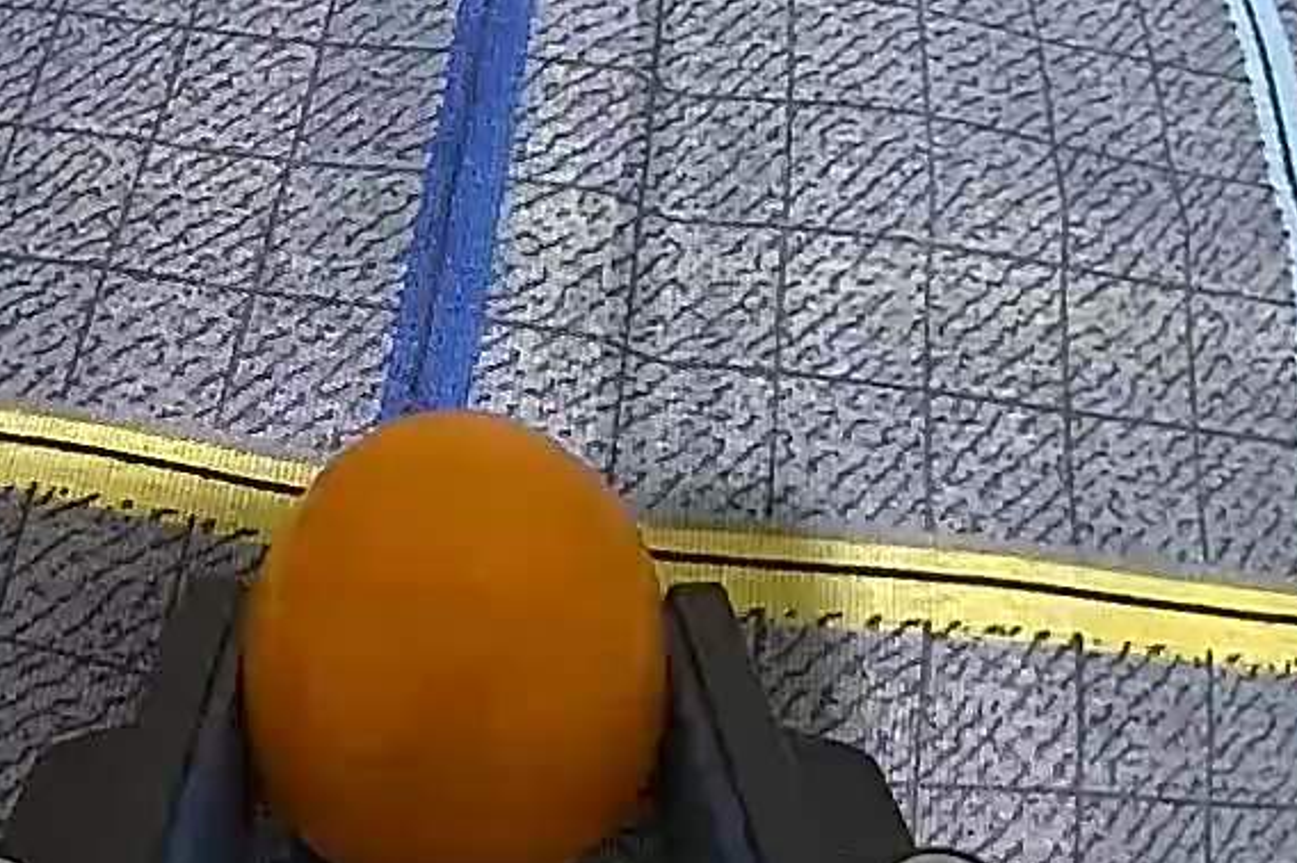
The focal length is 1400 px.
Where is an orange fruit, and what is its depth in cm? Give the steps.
Pixel: (448, 640)
Opposite edges: (243, 655), (663, 655)
Size in the image = 663 - 243 = 420 px
Real size ≈ 3.2 cm
Distance = focal length × real size / size in the image = 1400 × 3.2 / 420 = 10.7 cm
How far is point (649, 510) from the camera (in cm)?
13.4
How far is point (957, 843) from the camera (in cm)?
11.7
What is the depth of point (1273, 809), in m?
0.116
